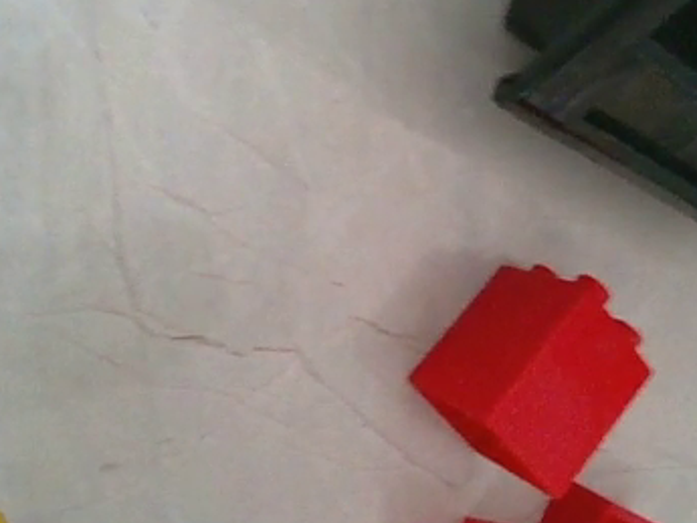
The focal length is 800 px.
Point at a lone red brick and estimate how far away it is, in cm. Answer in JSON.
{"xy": [532, 374], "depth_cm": 16.9}
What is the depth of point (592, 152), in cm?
17.2
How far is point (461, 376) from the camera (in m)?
0.18
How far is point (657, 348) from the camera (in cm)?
23.1
